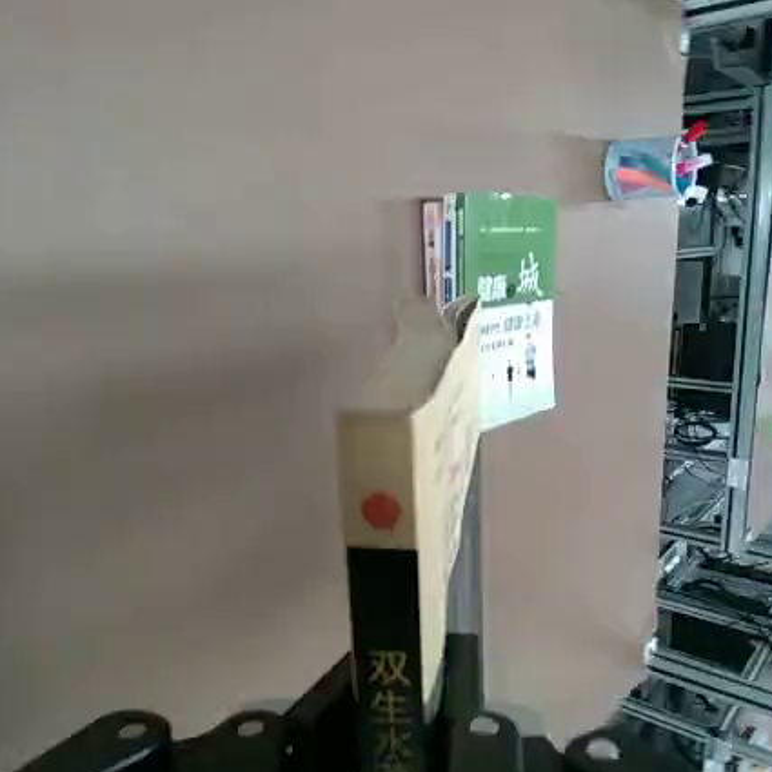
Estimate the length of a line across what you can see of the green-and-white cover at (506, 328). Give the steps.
True span ≈ 23.7 cm
Edges: (506, 193), (506, 422)
Span in pixels = 422 - 193 = 229 px
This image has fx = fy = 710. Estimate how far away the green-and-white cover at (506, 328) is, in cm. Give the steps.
Distance from the camera = focal length · true span / span in pixels = 710 · 23.7 / 229 = 73.5 cm
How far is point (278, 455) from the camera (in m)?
0.581
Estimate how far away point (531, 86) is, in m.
0.794
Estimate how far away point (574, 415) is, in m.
0.999
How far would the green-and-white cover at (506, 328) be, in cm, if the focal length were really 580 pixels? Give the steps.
Distance from the camera = focal length · true span / span in pixels = 580 · 23.7 / 229 = 60.0 cm
